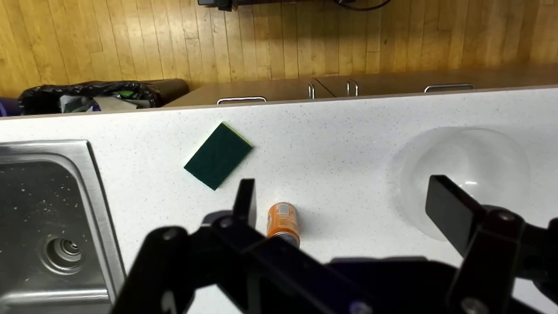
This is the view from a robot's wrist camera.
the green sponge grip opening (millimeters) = 69
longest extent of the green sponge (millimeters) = 110
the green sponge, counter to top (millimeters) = 16
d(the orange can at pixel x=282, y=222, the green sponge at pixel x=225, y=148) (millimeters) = 163
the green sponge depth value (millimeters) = 565
